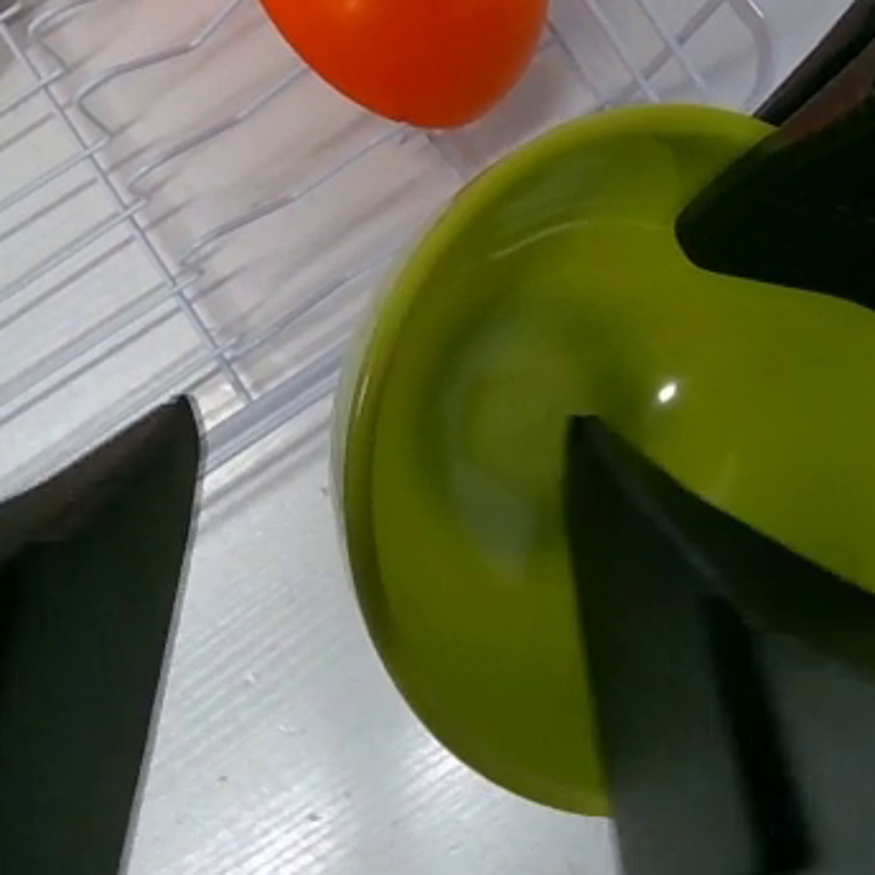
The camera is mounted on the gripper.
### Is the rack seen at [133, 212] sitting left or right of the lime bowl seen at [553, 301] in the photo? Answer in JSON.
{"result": "left"}

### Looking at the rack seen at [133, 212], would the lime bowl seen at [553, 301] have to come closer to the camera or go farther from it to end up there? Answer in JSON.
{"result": "farther"}

